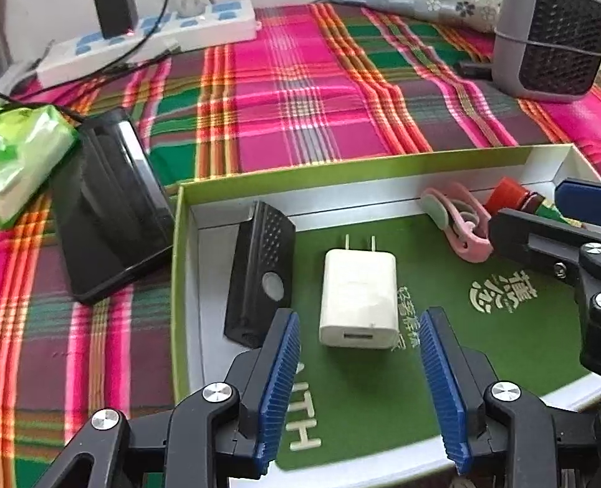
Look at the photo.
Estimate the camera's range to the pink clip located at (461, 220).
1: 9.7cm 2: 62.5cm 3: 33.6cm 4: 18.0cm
4
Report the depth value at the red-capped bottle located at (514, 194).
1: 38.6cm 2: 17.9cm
2
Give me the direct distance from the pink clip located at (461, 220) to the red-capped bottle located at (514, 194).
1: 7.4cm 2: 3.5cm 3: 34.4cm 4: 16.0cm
2
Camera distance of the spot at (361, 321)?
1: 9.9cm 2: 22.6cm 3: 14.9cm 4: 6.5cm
3
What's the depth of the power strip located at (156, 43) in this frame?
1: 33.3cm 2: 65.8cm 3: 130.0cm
1
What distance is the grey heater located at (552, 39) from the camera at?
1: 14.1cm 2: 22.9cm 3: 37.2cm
2
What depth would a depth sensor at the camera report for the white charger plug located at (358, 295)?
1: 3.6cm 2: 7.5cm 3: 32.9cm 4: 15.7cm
4
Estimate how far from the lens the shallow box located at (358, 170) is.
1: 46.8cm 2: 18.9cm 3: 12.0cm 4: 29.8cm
2
